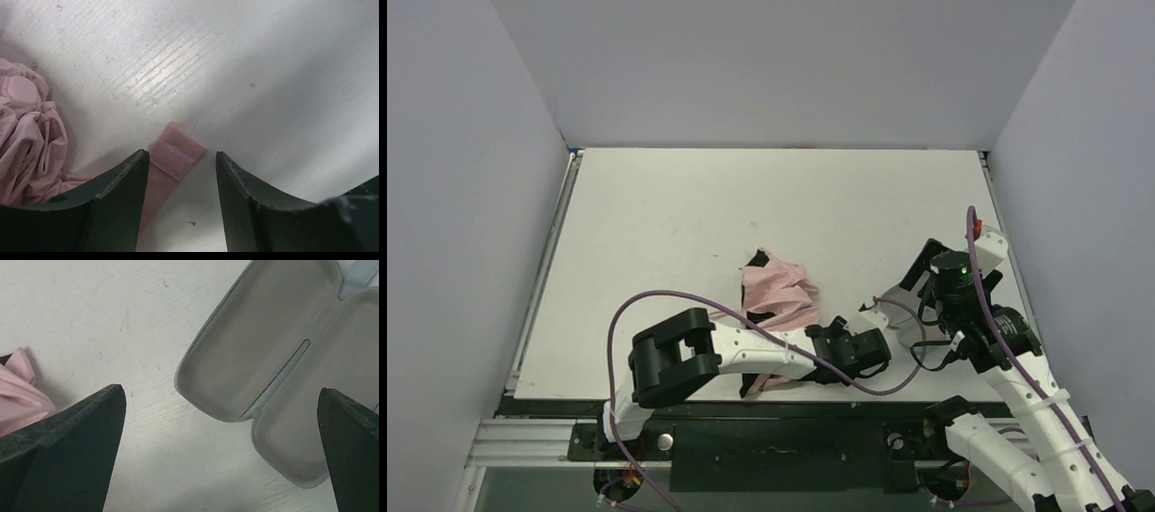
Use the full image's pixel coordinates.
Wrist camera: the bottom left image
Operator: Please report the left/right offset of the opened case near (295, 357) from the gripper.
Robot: Right by 6.5 centimeters
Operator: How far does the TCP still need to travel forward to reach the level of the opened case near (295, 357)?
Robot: Approximately 12.8 centimeters
